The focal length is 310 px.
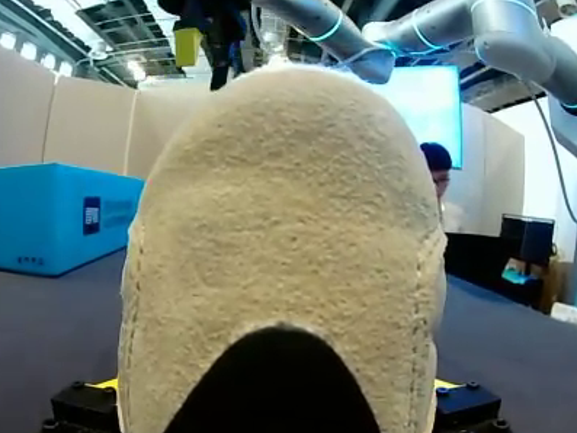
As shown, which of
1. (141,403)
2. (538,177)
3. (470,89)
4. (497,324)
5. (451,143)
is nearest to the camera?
(141,403)

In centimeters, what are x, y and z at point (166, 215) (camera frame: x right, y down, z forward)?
(-2.8, -0.1, 6.7)

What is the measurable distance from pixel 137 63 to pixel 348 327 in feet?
22.351

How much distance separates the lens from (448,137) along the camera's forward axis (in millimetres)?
1561

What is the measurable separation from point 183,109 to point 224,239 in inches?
106.76

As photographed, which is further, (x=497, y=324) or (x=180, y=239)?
(x=497, y=324)

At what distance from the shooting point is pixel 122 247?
524 mm

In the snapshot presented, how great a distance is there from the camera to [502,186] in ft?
7.293

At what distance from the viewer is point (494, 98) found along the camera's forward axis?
12.689 feet

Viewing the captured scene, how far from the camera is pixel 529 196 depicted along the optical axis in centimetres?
230.1

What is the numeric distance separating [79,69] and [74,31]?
0.972m

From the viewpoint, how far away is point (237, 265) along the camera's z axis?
2.45 inches

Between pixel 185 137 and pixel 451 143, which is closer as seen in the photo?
pixel 185 137

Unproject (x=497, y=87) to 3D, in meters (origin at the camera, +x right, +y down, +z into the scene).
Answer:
(3.307, -2.152, 3.753)

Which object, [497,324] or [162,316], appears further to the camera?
[497,324]

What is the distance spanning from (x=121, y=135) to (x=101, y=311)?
264.2cm

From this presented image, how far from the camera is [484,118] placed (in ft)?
7.106

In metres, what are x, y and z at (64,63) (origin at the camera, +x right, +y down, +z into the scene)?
(-4.331, -3.225, 4.333)

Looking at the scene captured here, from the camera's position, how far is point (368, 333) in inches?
2.33

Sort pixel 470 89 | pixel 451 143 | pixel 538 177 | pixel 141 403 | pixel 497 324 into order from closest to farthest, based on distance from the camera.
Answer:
pixel 141 403 → pixel 497 324 → pixel 451 143 → pixel 538 177 → pixel 470 89

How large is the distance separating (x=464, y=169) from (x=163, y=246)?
2.473m

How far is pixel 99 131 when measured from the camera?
219.8cm
